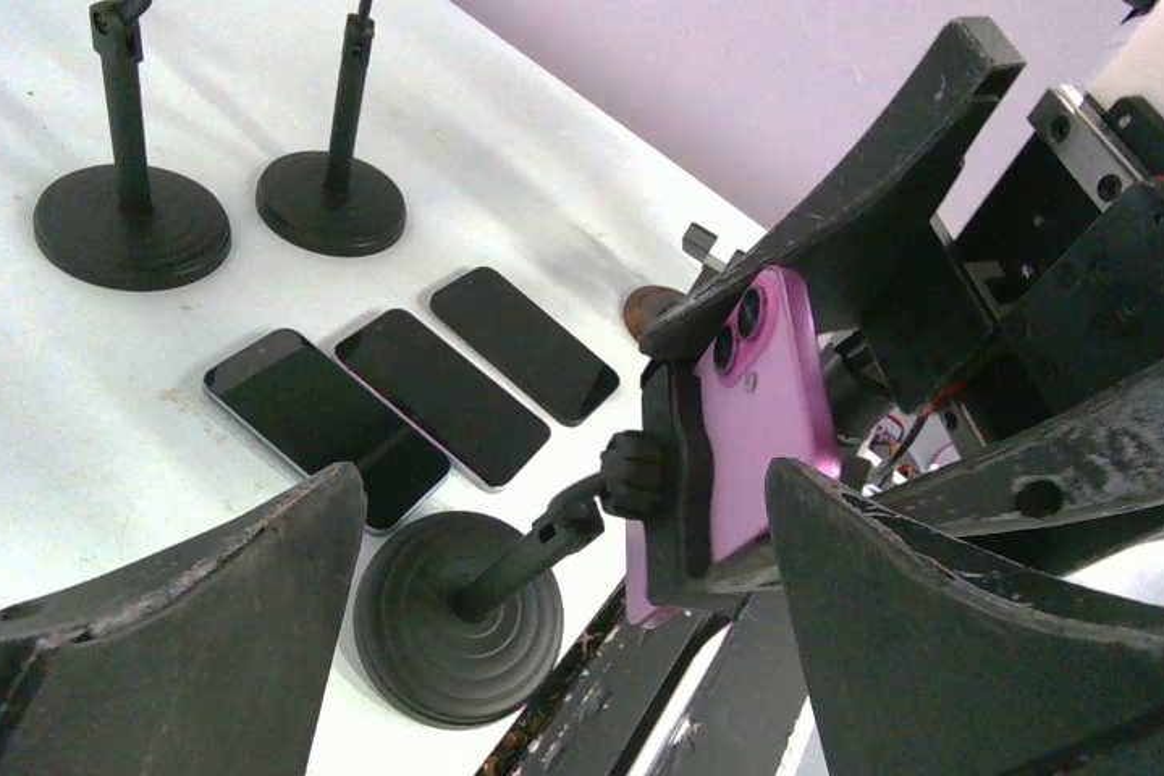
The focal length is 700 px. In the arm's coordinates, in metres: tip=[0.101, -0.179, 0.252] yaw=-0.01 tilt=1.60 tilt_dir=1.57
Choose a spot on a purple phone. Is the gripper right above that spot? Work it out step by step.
Purple phone: pixel (759, 371)
Spot straight below the gripper: (380, 757)
Error right in the image ≈ 0.058 m
Error up in the image ≈ 0.045 m
Image right, in the arm's axes = (cos(yaw), sin(yaw)) = (cos(-0.01), sin(-0.01)) = (1.000, -0.010)
Image up, in the arm's axes = (-sin(yaw), cos(yaw)) = (0.010, 1.000)
Move = error right × image right + error up × image up = 0.058 × (1.000, -0.010) + 0.045 × (0.010, 1.000) = (0.058, 0.044) m
Goal = tip + move = (0.101, -0.179) + (0.058, 0.044) = (0.159, -0.135) m
Distance to move = √(0.058² + 0.044²) = 0.073 m
Lined up (within 0.02 m)? 0.073 ≥ 0.02, so no
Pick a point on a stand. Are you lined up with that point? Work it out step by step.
Stand: pixel (130, 222)
Spot straight below the gripper: (380, 757)
Error right in the image ≈ -0.216 m
Error up in the image ≈ 0.297 m
Image right, in the arm's axes = (cos(yaw), sin(yaw)) = (cos(-0.01), sin(-0.01)) = (1.000, -0.010)
Image up, in the arm's axes = (-sin(yaw), cos(yaw)) = (0.010, 1.000)
Move = error right × image right + error up × image up = -0.216 × (1.000, -0.010) + 0.297 × (0.010, 1.000) = (-0.213, 0.299) m
Goal = tip + move = (0.101, -0.179) + (-0.213, 0.299) = (-0.112, 0.120) m
Distance to move = √((-0.213)² + 0.299²) = 0.367 m
Lined up (within 0.02 m)? 0.367 ≥ 0.02, so no
